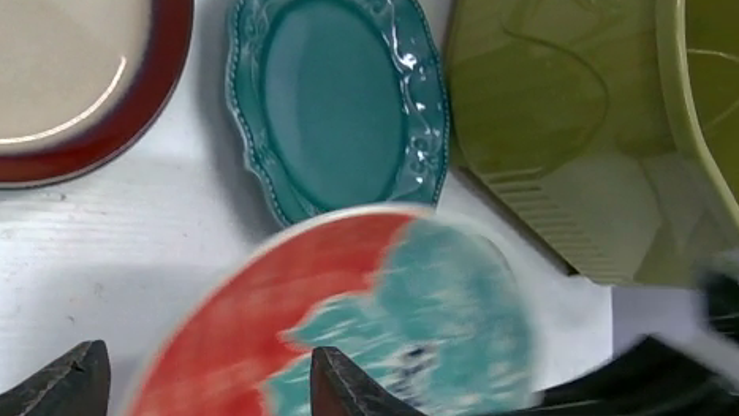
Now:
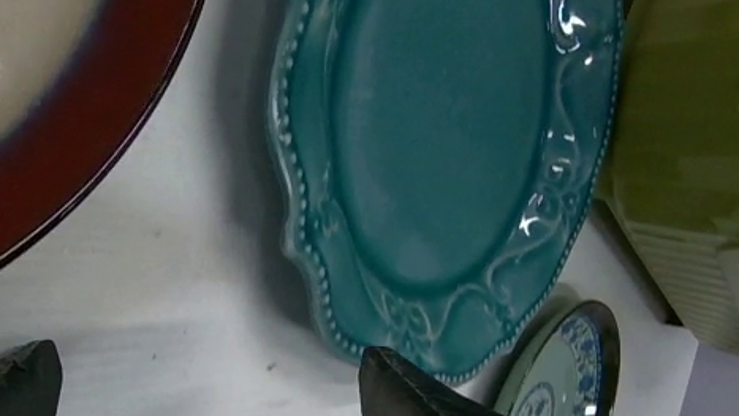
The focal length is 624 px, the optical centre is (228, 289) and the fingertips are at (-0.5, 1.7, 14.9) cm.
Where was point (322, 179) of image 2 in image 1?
[260, 134]
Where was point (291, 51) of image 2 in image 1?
[233, 70]
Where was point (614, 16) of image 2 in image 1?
[430, 49]
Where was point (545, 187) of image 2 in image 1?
[413, 153]
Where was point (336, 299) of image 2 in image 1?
[279, 196]
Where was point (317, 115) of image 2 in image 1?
[252, 102]
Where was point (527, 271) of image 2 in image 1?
[411, 203]
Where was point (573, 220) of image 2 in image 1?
[437, 172]
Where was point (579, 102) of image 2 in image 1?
[422, 100]
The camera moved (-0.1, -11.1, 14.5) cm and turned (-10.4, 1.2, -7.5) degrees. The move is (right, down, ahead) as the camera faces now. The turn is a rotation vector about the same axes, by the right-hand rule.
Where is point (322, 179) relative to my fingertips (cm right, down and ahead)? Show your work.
Match in image 1: (260, 134)
Lens distortion: small
Corrected for the turn = (260, 134) rotated by (10.4, -1.2, 7.5) degrees = (277, 12)
Disparity in y = 12 − 179 = -167 px
Pixels from centre = 12 − 289 = -277 px
Depth = (focal length × move down − pixels from centre × move ahead) / disparity = (624 × (-11.1) − (-277) × 14.5) / (-167) = (-6926.4 − (-4016.5)) / (-167) = -2909.9 / (-167) = 17.4 cm
Right of the camera = (x − centre x) × depth / focal length = (322 − 228) × 17.4 / 624 = 2.6 cm
Down from the camera = (y − centre y) × depth / focal length = (179 − 289) × 17.4 / 624 = -3.1 cm
From the fingertips = (right, down, depth) − fingertips = (2.6, -3.1, 17.4) − (-0.5, 1.7, 14.9) = (3.1, -4.8, 2.5) cm
Between the fingers? no
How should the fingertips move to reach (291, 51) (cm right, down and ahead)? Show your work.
Match in image 1: (233, 70)
Lens distortion: small
Corrected for the turn = (233, 70) rotated by (10.4, -1.2, 7.5) degrees = (259, -65)
Disparity in y = -65 − 51 = -116 px
Pixels from centre = -65 − 289 = -354 px
Depth = (focal length × move down − pixels from centre × move ahead) / disparity = (624 × (-11.1) − (-354) × 14.5) / (-116) = (-6926.4 − (-5133)) / (-116) = -1793.4 / (-116) = 15.5 cm
Right of the camera = (x − centre x) × depth / focal length = (291 − 228) × 15.5 / 624 = 1.6 cm
Down from the camera = (y − centre y) × depth / focal length = (51 − 289) × 15.5 / 624 = -5.9 cm
From the fingertips = (right, down, depth) − fingertips = (1.6, -5.9, 15.5) − (-0.5, 1.7, 14.9) = (2.1, -7.6, 0.6) cm
Between the fingers? no
